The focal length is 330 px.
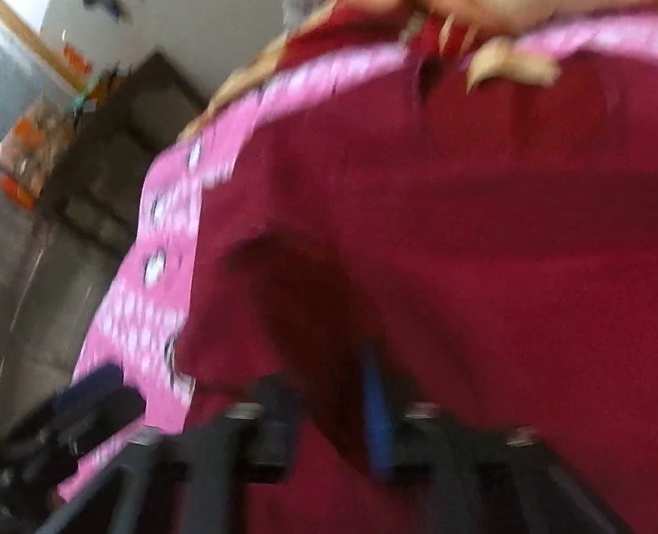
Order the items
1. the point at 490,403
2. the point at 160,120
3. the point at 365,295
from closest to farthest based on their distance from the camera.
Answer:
1. the point at 490,403
2. the point at 365,295
3. the point at 160,120

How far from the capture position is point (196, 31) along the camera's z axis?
1.130 metres

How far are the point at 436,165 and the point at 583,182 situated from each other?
68 millimetres

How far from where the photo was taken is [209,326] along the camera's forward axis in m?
0.190

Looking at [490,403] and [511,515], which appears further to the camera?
[490,403]

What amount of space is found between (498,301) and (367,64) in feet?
0.649

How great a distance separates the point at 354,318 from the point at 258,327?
5.5cm

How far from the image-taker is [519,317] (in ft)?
0.344

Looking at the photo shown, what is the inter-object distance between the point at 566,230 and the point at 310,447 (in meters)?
0.148

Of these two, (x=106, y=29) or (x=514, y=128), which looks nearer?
(x=514, y=128)

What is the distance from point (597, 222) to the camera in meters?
0.093

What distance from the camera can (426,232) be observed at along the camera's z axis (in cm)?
14.2

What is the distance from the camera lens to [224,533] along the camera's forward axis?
1.65 inches

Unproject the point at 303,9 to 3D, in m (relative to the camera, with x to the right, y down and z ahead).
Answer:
(-0.070, -0.672, 0.668)

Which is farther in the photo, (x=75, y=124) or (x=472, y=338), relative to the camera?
(x=75, y=124)

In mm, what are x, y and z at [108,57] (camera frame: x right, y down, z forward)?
(-1310, -1233, 1326)

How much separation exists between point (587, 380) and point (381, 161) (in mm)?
136

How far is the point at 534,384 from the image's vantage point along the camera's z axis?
0.303 ft

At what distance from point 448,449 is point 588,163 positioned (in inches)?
4.54

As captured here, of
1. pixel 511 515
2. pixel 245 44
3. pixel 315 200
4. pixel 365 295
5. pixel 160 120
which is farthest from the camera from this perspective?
pixel 160 120

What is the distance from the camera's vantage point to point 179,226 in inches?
12.25

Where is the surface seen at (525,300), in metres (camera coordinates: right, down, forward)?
(0.072, 0.013, 0.106)

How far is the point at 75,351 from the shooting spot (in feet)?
5.646
